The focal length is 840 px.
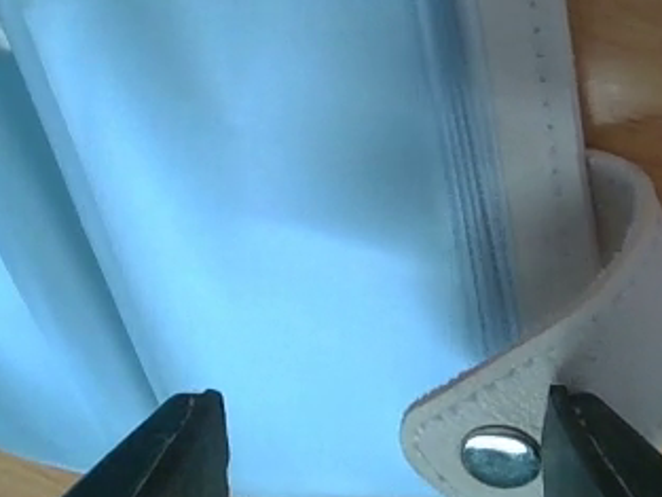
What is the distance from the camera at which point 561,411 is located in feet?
0.287

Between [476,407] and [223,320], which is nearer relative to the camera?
[476,407]

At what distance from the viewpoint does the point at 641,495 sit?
2.69 inches

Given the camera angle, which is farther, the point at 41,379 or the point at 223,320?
the point at 41,379

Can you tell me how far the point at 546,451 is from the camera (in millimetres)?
95

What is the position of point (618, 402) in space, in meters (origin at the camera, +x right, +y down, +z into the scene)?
(0.033, 0.017, 0.095)

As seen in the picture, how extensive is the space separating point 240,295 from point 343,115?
0.035 metres

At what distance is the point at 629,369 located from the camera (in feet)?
0.308

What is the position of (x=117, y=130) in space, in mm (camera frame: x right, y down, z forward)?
(-29, -16, 113)

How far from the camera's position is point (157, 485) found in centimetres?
7.4

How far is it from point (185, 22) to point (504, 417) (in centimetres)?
6.0

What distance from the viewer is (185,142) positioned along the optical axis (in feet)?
0.363

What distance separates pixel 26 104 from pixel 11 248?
0.026 m

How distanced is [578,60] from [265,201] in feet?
0.147

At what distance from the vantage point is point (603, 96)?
96 mm

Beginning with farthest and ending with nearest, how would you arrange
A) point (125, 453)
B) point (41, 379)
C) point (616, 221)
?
1. point (41, 379)
2. point (616, 221)
3. point (125, 453)

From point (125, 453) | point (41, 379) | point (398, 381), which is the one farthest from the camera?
point (41, 379)

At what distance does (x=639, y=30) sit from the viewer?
3.53 inches

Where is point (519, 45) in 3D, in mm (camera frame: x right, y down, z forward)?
(21, -23, 91)

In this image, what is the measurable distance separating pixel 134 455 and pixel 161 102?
0.048m

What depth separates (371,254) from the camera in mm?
112
